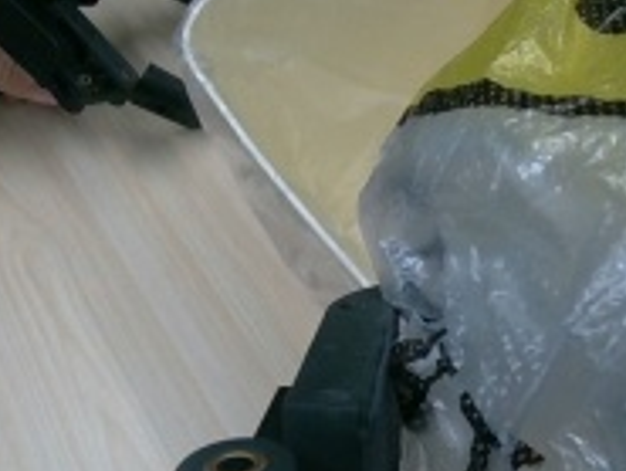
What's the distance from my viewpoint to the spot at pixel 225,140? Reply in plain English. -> Roughly 210 millimetres from the viewpoint.
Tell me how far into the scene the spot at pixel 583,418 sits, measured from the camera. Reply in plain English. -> That's 70 millimetres.
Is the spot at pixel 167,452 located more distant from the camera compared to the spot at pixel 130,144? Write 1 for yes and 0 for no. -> 0
